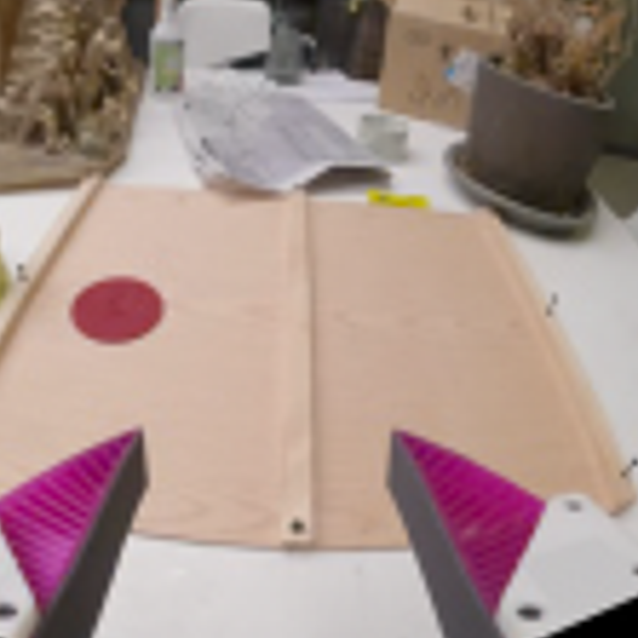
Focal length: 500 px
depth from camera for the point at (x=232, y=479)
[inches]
13.6 in
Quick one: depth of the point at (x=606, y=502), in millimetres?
351 mm
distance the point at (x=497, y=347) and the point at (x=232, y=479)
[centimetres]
28.9 cm
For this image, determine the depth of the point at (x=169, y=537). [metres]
0.305 m
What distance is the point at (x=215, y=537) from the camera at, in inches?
12.2 in
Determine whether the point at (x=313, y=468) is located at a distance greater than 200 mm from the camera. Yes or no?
yes
